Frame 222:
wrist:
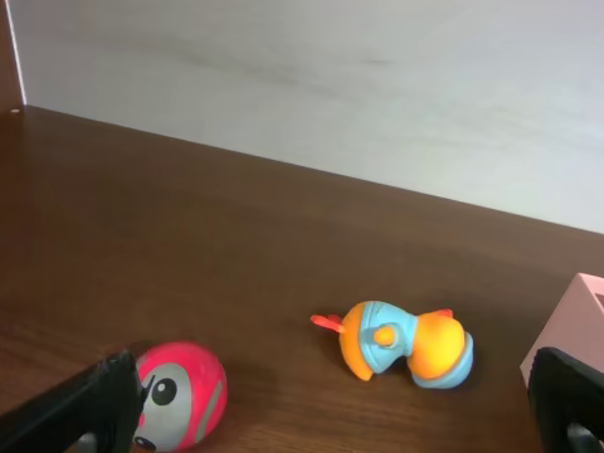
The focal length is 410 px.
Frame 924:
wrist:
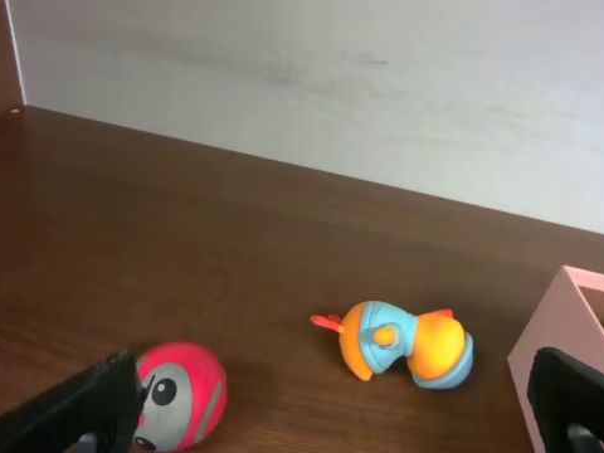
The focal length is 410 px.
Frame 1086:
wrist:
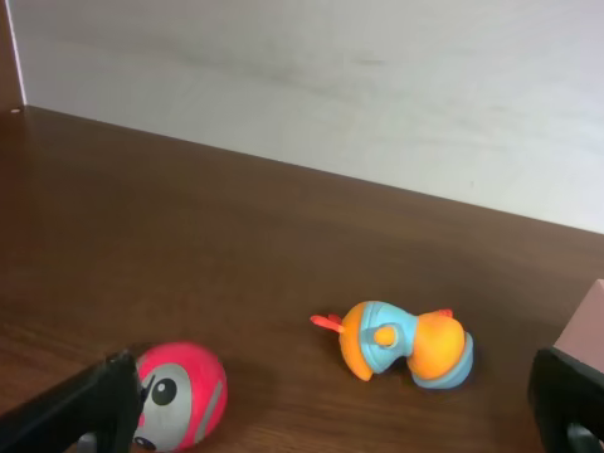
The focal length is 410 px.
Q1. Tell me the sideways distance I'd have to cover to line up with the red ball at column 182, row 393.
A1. left 81 mm

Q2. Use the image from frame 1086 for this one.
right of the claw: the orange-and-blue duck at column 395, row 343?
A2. yes

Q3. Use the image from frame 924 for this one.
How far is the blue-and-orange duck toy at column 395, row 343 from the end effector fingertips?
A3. 197 mm

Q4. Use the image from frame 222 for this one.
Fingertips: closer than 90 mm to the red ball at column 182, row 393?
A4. no

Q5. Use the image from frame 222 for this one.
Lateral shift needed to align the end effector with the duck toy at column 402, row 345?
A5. right 44 mm

